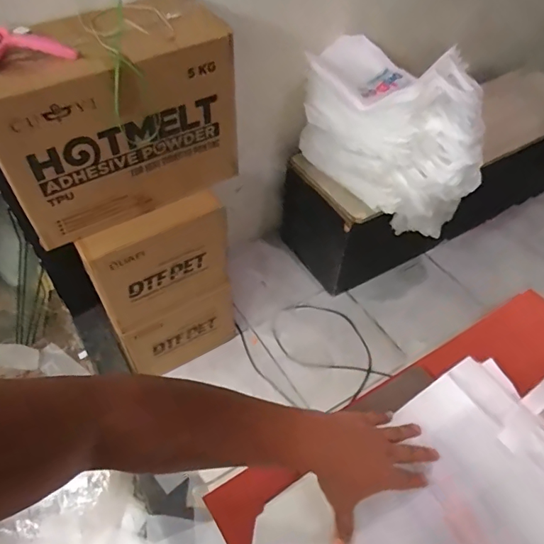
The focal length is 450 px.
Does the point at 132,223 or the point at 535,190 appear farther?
the point at 535,190

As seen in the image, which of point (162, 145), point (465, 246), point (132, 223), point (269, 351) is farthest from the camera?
point (465, 246)

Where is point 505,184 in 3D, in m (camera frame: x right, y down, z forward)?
(0.996, -0.373, 1.994)

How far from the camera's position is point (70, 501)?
1.298m

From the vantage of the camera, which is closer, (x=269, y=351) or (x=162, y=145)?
(x=162, y=145)

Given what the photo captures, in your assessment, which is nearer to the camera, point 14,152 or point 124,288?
point 14,152

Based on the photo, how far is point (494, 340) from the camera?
2.334 feet

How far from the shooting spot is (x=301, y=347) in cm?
163.9

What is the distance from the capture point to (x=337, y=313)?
1.676 meters

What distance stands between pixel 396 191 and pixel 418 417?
2.960 ft

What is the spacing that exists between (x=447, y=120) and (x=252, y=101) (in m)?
0.614

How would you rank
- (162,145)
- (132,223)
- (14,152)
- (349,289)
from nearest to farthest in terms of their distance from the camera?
(14,152) < (162,145) < (132,223) < (349,289)

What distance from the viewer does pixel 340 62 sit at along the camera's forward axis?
156.1 centimetres

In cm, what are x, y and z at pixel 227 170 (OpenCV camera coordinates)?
(-11.8, -26.5, 117.4)

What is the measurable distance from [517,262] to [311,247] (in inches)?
39.07

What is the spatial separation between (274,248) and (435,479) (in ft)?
4.193

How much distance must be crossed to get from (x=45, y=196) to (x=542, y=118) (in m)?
1.676

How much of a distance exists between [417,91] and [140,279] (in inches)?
34.44

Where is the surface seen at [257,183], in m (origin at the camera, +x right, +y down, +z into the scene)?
(-0.056, -0.336, 1.710)

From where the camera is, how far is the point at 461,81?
4.153 feet

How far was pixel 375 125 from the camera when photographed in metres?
1.272

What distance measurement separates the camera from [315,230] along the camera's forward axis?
165.7 centimetres

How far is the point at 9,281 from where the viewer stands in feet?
6.006
